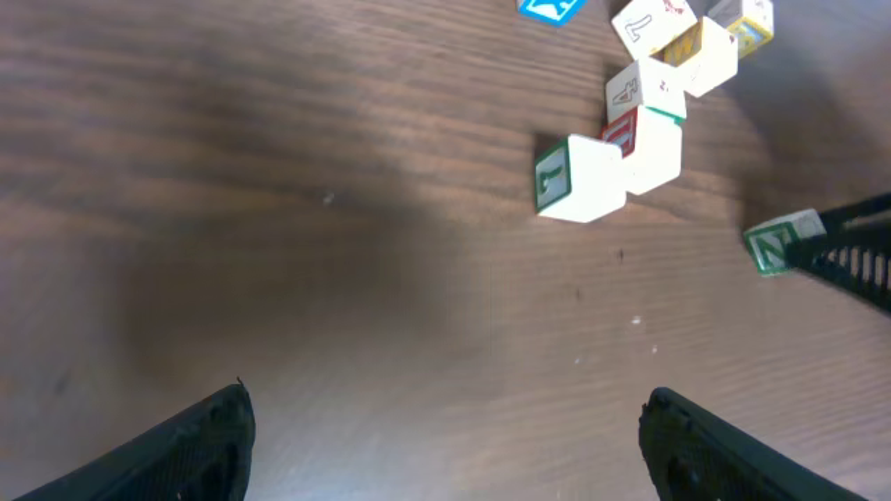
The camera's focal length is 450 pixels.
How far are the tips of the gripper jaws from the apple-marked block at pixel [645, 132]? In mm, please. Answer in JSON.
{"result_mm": 189}

